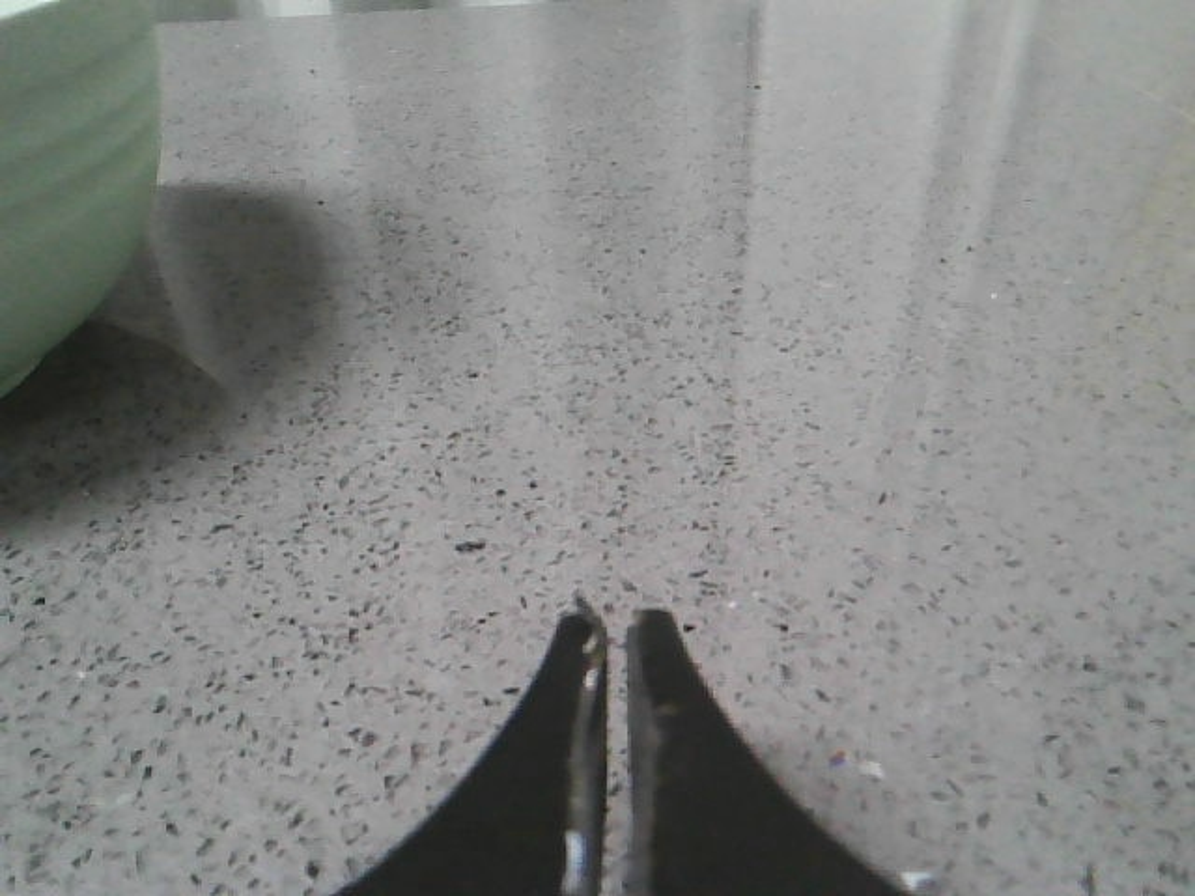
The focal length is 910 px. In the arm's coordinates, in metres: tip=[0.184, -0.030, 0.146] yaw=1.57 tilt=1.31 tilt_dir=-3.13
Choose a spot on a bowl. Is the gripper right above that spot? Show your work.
Bowl: at (66, 168)
Where the gripper would land: (625, 836)
Offset right in the image ≈ -0.106 m
Offset up in the image ≈ 0.111 m
Image right, in the arm's axes = (cos(yaw), sin(yaw)) = (cos(1.57), sin(1.57)) = (0.001, 1.000)
Image up, in the arm's axes = (-sin(yaw), cos(yaw)) = (-1.000, 0.001)
Move = offset right × image right + offset up × image up = -0.106 × (0.001, 1.000) + 0.111 × (-1.000, 0.001) = (-0.111, -0.106) m
Target = tip + move = (0.184, -0.030) + (-0.111, -0.106) = (0.073, -0.136) m
Distance to move = √((-0.111)² + (-0.106)²) = 0.153 m
Lined up (within 0.02 m)? 0.153 ≥ 0.02, so no
